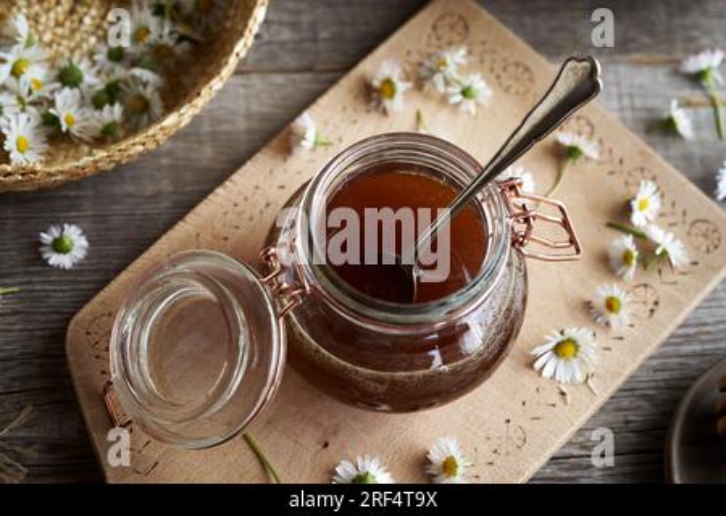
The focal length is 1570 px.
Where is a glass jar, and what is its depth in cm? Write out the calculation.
Position in the image: (326, 321)
Edges: (113, 379), (571, 234)
Size in pixels = sqrt((571 - 113)^2 + (379 - 234)^2) = 480 px
True size: about 20.0 cm
Depth = focal length * true size / size in pixels = 1570 * 20.0 / 480 = 65.4 cm
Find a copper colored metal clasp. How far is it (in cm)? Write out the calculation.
Position in the image: (529, 220)
Edges: (500, 183), (571, 258)
Size in pixels = sqrt((571 - 500)^2 + (258 - 183)^2) = 103 px
True size: about 4.4 cm
Depth = focal length * true size / size in pixels = 1570 * 4.4 / 103 = 67.1 cm
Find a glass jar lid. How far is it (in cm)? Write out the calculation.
Position in the image: (197, 350)
Edges: (171, 442), (223, 255)
Size in pixels = sqrt((223 - 171)^2 + (442 - 255)^2) = 194 px
True size: about 8.1 cm
Depth = focal length * true size / size in pixels = 1570 * 8.1 / 194 = 65.6 cm
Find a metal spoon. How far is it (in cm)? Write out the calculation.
Position in the image: (523, 139)
Edges: (402, 263), (597, 62)
Size in pixels = sqrt((597 - 402)^2 + (263 - 62)^2) = 280 px
True size: about 11.1 cm
Depth = focal length * true size / size in pixels = 1570 * 11.1 / 280 = 62.2 cm
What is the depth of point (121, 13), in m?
0.776
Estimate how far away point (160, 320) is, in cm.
68.4
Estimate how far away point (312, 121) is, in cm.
76.2
